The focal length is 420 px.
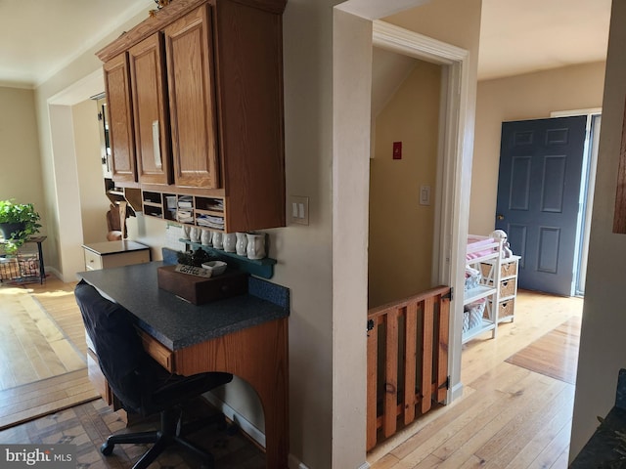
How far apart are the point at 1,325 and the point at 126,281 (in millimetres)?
2347

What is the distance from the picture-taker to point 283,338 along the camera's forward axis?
6.20ft

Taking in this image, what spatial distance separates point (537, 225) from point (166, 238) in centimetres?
411

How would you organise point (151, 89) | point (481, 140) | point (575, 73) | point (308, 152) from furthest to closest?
point (481, 140)
point (575, 73)
point (151, 89)
point (308, 152)

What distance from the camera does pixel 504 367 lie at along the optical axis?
308 cm

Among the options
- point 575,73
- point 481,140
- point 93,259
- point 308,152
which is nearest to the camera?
point 308,152

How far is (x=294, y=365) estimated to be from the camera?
1893mm

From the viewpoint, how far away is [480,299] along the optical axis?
11.3ft

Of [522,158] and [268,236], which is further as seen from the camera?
[522,158]

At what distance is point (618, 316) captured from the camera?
1136mm

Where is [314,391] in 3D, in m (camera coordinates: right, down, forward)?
(0.01, 0.68, 1.80)

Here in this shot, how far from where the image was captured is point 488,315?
12.0ft

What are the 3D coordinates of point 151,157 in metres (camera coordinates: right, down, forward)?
(-0.80, -0.38, 2.08)

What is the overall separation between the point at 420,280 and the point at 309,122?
1430 mm

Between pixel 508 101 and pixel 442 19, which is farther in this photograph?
pixel 508 101

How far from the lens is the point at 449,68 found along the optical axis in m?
2.35

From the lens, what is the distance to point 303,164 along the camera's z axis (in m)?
1.70

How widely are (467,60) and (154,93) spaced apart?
66.1 inches

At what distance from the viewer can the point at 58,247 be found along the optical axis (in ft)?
17.6

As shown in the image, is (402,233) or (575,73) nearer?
(402,233)

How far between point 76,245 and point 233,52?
4.66 meters

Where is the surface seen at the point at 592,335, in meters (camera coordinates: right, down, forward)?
(0.79, 0.29, 1.19)

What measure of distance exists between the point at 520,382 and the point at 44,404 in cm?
308
